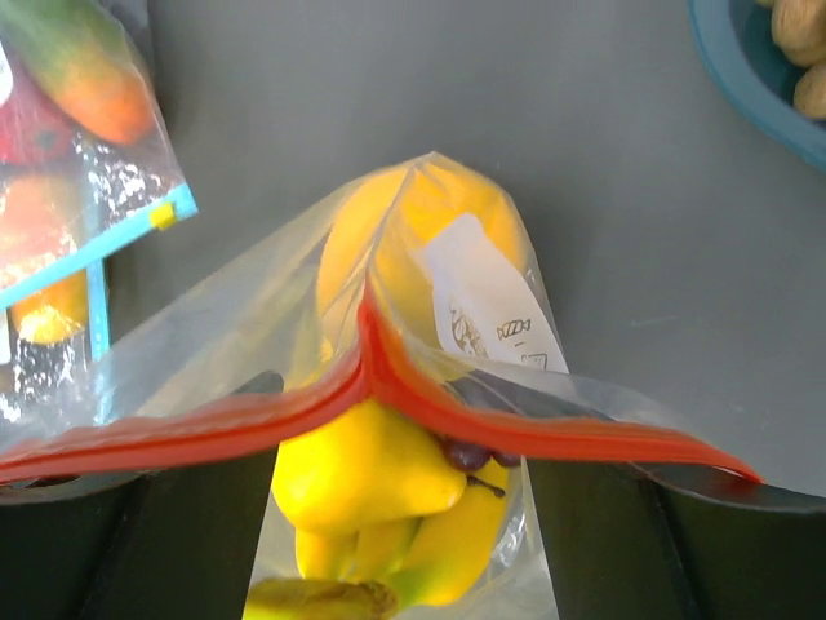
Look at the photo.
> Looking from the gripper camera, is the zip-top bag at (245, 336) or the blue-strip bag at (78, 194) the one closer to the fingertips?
The zip-top bag
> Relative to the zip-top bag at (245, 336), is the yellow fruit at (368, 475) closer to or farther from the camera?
Closer
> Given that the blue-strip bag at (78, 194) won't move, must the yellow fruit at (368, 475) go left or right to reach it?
Left
